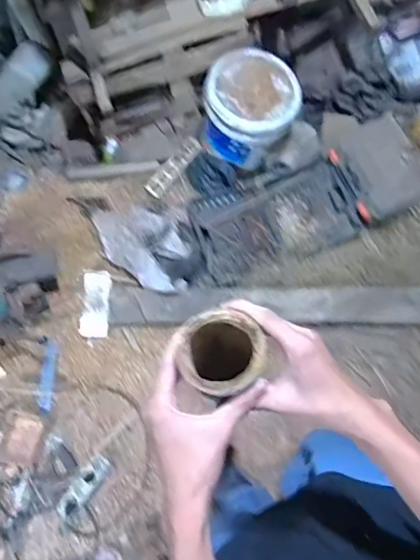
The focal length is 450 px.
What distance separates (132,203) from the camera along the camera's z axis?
5.546ft

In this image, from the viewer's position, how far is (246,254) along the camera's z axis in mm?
1595

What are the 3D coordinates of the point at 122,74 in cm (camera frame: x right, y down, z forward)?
(-28.4, -65.9, 146.2)

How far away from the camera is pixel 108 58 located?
141.5cm

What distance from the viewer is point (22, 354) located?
1.52 meters

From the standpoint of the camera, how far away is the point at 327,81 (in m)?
1.82

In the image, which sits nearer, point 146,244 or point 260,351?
point 260,351

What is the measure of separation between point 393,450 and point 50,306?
132.3 centimetres

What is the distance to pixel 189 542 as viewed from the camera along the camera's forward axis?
36.9 centimetres

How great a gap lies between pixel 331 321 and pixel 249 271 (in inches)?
13.00

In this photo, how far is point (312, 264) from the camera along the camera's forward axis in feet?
5.31

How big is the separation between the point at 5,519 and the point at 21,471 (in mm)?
144

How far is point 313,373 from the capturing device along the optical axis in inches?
15.92

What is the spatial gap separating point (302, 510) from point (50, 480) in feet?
3.59

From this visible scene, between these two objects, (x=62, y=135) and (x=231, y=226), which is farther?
(x=62, y=135)

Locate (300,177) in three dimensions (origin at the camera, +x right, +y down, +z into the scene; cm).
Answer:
(33.1, -37.4, 168.9)

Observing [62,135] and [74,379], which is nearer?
[74,379]

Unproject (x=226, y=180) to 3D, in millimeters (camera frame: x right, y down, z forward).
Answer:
(60, -369, 1688)

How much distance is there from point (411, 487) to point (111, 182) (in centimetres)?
156.7

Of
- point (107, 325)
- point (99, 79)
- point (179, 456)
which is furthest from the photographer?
point (107, 325)

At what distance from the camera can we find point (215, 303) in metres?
1.52

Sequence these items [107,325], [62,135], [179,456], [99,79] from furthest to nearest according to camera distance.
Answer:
[62,135]
[107,325]
[99,79]
[179,456]

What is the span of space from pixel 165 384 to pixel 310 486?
0.33 meters
